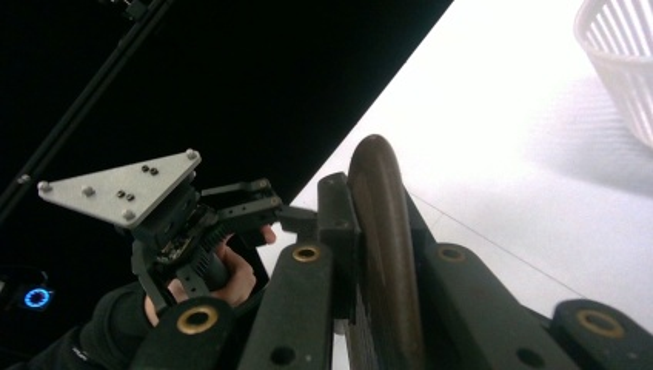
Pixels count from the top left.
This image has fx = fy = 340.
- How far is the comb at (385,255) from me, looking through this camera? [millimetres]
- approximately 72 mm
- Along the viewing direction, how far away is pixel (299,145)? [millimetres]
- approximately 1179 mm
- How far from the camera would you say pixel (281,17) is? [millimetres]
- approximately 1016 mm
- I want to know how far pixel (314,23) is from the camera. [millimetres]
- approximately 1059 mm
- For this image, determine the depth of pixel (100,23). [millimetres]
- approximately 873 mm
